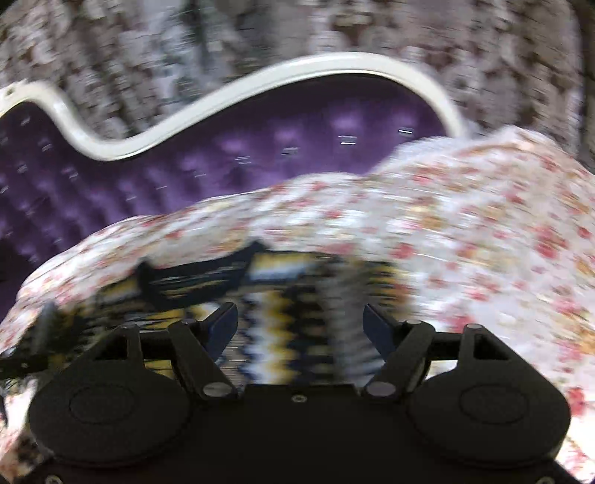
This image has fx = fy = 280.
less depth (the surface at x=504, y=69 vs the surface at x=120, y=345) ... the surface at x=120, y=345
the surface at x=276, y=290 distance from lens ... 0.24 m
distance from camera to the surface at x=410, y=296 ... 0.21 m
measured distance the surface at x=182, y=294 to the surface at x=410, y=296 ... 0.22 m
